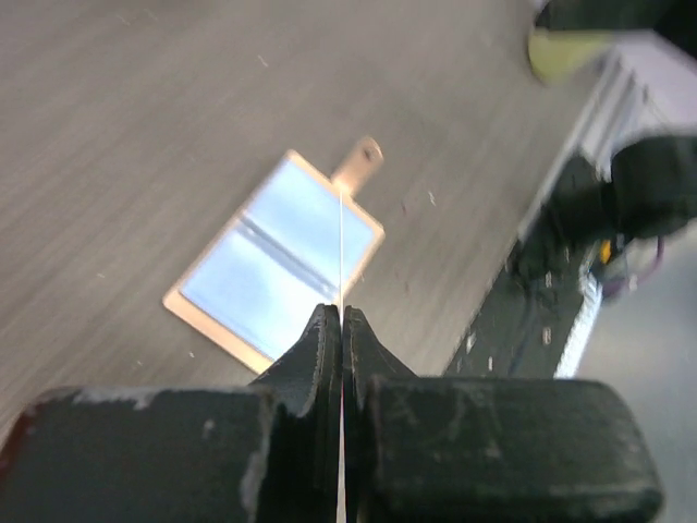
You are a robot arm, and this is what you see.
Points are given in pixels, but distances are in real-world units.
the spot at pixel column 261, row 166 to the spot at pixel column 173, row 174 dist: 67 millimetres.
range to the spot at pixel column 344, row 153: 377 millimetres.
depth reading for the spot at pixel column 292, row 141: 359 millimetres.
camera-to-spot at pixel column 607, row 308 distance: 469 millimetres.
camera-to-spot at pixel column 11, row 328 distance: 251 millimetres.
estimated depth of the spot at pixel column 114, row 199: 291 millimetres.
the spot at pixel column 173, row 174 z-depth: 311 millimetres.
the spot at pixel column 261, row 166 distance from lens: 342 millimetres.
